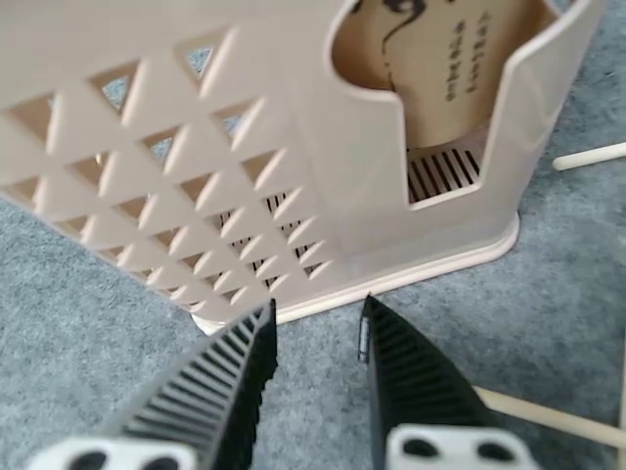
What's the distance between pixel (575, 227) and pixel (87, 395) (mm)?
Answer:
219 mm
Which sits closer to the camera, pixel (214, 292) or pixel (31, 389), in this frame?
Answer:
pixel (214, 292)
How far off is pixel (87, 395) from whoever took this picture (mm)?
Answer:
195 mm
What's the range from the camera to pixel (84, 275) (mm)?
Answer:
226 mm
Distance of pixel (575, 227) from camera < 82 mm? Yes or no?
Answer:
no
Which one's further back, pixel (440, 32) or pixel (543, 279)?
Answer:
pixel (543, 279)
